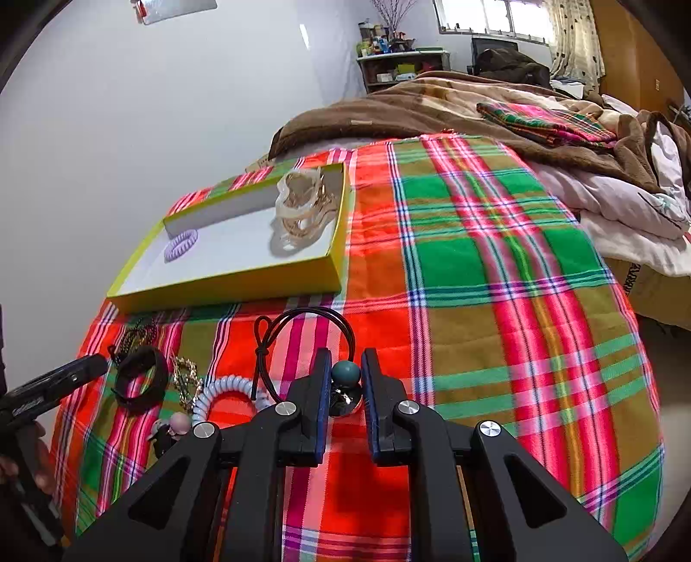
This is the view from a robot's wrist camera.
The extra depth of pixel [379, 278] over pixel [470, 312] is 35 millimetres.
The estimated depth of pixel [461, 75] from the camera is 1088 millimetres.
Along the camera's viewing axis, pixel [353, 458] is 111 millimetres out.
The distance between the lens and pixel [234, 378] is 147 millimetres.
